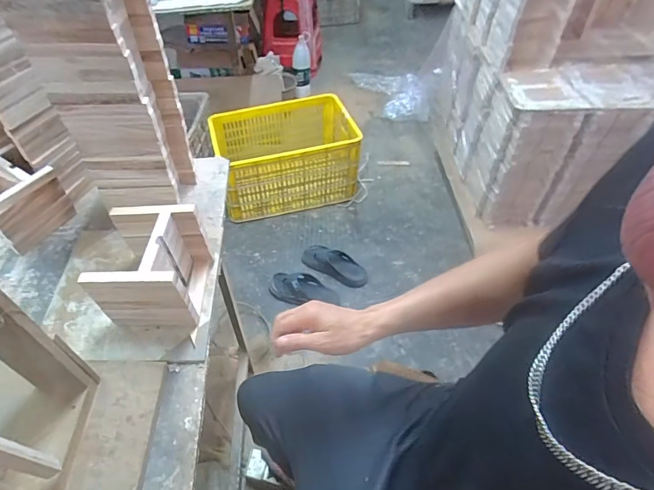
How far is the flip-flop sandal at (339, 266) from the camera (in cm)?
155.6
